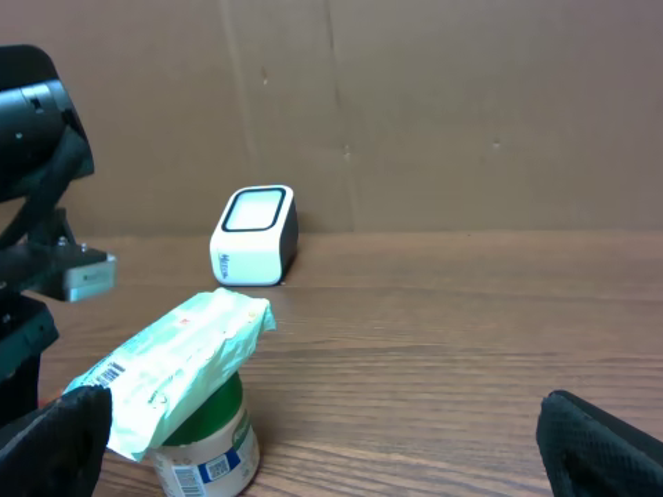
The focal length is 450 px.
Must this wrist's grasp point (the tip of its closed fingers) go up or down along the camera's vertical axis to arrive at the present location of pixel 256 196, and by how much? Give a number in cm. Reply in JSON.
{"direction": "up", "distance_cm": 10.2}

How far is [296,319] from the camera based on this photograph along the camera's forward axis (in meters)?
0.466

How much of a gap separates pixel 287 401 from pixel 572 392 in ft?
0.708

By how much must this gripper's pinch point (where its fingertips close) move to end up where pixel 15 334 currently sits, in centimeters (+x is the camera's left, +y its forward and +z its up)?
(16.3, 13.4, -1.0)

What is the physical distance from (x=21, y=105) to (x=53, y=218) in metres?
0.096

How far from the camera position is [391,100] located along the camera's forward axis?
563 millimetres

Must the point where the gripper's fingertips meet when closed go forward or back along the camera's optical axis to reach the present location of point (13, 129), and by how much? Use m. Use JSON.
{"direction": "forward", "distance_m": 0.103}

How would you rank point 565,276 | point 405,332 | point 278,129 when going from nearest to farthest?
point 405,332 → point 565,276 → point 278,129

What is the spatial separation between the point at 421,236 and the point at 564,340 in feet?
0.843

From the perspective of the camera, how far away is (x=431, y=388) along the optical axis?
0.353 metres

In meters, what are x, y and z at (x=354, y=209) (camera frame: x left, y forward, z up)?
(-0.033, 0.642, 0.056)

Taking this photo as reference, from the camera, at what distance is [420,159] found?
586mm

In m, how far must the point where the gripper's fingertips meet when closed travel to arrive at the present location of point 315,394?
0.281

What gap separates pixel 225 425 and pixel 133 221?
0.594m

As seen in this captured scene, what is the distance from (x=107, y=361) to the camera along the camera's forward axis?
257mm

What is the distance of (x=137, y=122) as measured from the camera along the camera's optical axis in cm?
67.8

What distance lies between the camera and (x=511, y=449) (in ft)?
0.965

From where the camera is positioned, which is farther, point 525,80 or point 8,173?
point 525,80

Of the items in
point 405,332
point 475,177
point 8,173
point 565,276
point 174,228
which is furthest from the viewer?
point 174,228

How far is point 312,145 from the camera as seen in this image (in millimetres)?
617

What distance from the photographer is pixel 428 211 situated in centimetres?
61.3

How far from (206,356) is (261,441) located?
11.4cm

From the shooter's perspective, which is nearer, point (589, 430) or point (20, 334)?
point (589, 430)

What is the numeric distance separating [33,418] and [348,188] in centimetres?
57.2

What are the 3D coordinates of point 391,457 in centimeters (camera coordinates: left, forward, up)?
(-4.0, 30.0, -14.0)

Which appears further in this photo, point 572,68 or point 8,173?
point 572,68

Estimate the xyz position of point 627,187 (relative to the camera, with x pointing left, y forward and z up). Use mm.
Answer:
(-353, 533, 73)
